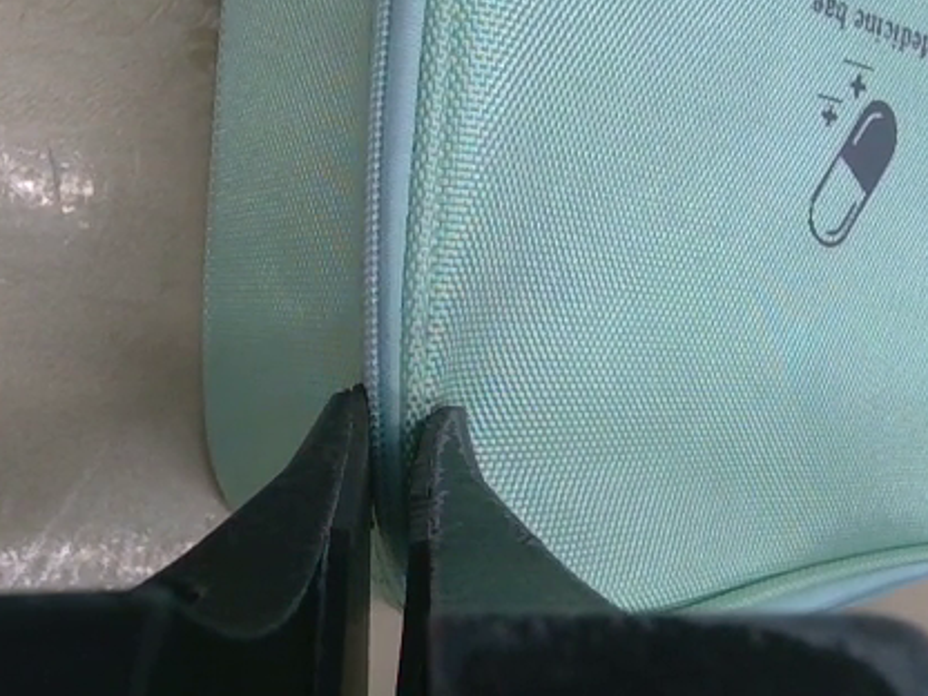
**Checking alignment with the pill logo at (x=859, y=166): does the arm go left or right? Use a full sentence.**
For alignment with the pill logo at (x=859, y=166), the direction of travel is right.

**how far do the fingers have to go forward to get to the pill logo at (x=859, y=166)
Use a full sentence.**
The axial distance from the jaws to the pill logo at (x=859, y=166) is 2.9 inches.

